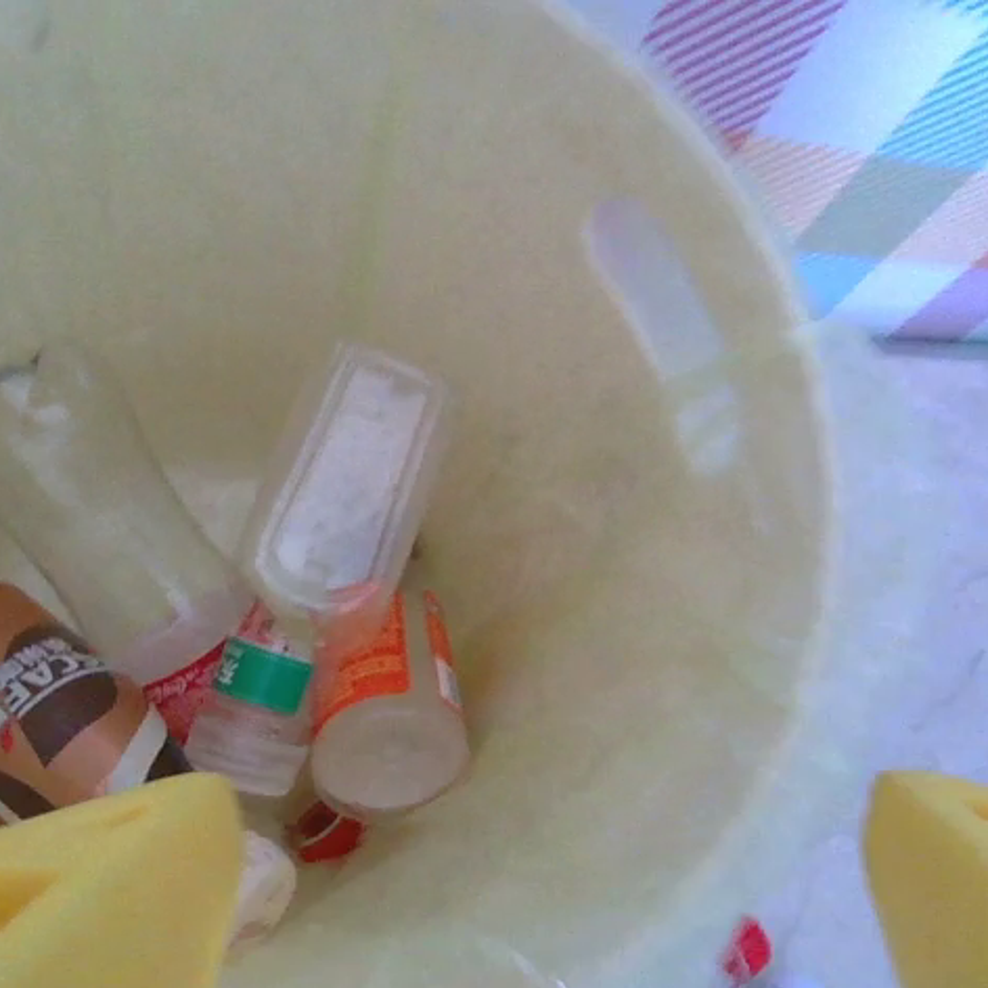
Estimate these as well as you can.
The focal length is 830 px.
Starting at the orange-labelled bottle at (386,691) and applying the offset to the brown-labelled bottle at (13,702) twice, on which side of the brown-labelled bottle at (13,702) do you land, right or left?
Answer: Left.
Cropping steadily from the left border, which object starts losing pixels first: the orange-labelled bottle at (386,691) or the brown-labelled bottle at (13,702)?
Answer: The brown-labelled bottle.
